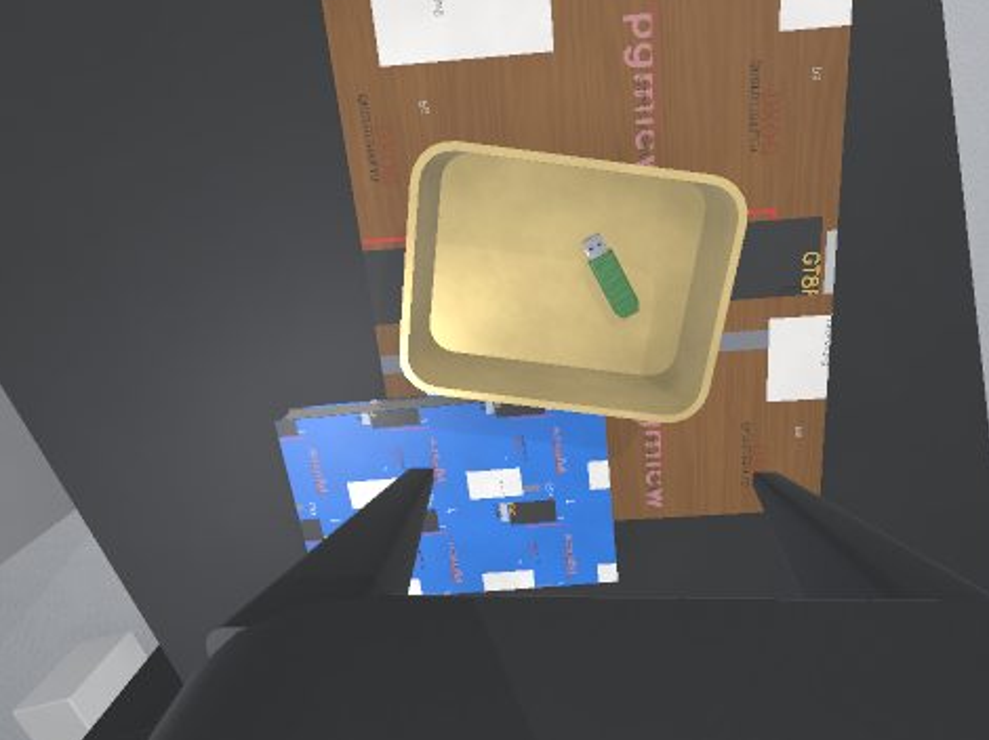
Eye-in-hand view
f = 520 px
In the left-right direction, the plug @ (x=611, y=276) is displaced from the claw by 3.1 cm right.
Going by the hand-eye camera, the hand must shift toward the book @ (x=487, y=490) down.
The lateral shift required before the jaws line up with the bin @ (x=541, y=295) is 1.0 cm left.
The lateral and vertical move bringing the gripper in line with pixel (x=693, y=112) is 7.6 cm right and 8.4 cm up.
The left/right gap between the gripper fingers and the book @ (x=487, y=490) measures 4.5 cm left.
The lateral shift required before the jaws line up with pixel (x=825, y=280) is 16.4 cm right.
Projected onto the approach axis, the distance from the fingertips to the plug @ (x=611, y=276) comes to 20.6 cm.
